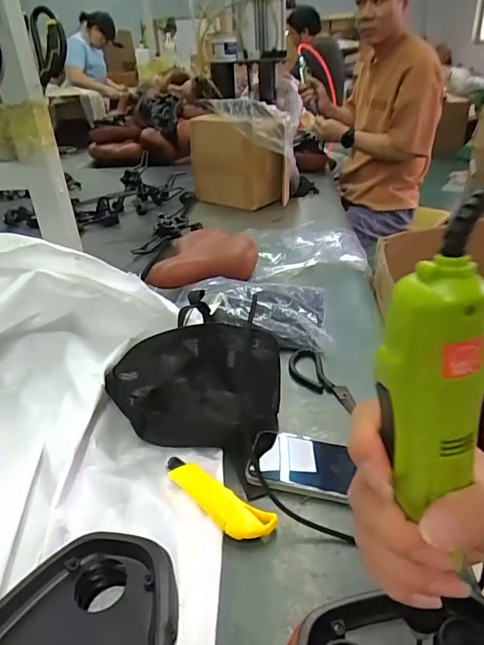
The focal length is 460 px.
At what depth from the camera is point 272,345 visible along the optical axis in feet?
1.981

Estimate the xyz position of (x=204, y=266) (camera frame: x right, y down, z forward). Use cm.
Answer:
(-7.6, -11.4, 93.5)

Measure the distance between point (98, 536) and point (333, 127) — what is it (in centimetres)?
160.8

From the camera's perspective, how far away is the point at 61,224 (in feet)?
2.370

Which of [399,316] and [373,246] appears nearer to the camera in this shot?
[399,316]

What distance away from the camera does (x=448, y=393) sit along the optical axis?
212 mm

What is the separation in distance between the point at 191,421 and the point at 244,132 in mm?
966

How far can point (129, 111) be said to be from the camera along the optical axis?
7.084ft

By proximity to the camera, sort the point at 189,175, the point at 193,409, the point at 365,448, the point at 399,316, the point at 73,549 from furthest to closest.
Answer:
the point at 189,175, the point at 193,409, the point at 73,549, the point at 365,448, the point at 399,316

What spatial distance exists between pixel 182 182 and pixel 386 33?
2.816 ft

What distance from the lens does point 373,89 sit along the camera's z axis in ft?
5.371

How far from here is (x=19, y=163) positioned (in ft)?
2.134

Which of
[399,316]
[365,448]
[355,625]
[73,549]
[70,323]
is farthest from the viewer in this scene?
[70,323]

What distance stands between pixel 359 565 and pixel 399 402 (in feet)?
0.957

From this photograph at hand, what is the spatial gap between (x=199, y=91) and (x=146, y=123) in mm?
480

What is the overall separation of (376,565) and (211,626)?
210 millimetres

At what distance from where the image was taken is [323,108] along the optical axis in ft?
5.549

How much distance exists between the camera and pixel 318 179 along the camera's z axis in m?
1.626

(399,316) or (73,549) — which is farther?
(73,549)

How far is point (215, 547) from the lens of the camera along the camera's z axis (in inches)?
18.03

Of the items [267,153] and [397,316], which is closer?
[397,316]

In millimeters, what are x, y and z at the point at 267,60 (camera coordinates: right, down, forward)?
(125, -1265, 2232)

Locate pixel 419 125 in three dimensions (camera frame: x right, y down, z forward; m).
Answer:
(0.591, -0.657, 1.542)
